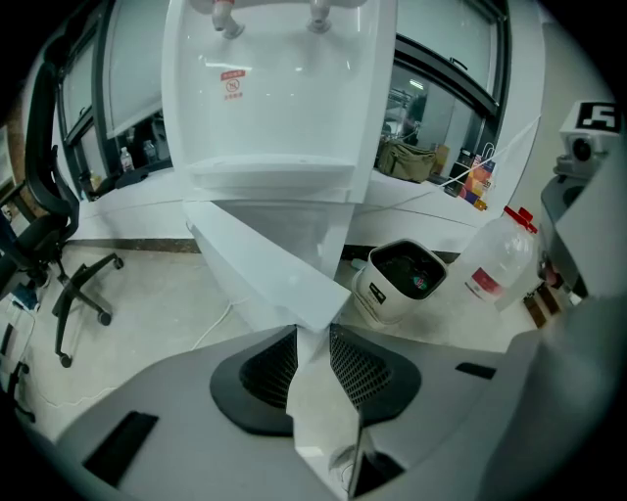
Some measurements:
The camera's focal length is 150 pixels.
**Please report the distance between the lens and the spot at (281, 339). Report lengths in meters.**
Depth: 0.085 m.

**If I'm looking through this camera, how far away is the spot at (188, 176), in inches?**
About 6.7 in from the camera.

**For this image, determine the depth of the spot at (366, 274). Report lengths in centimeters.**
41.2 cm or so.

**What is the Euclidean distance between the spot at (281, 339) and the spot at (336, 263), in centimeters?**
30.5 cm

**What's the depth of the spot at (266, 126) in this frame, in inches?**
Roughly 6.4 in from the viewpoint.

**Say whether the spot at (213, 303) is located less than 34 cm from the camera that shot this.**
No.

